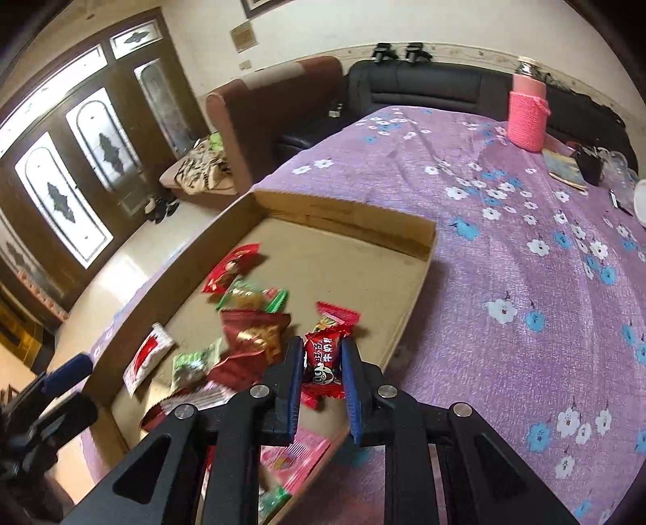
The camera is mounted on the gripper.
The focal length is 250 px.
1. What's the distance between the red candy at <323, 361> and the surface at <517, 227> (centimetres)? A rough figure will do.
24
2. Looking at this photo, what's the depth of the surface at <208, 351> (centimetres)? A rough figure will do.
16
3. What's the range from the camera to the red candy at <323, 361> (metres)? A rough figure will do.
0.11
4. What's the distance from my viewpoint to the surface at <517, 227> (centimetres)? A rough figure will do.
19
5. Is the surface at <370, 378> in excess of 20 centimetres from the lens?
Nope
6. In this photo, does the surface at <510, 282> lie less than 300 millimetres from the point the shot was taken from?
Yep
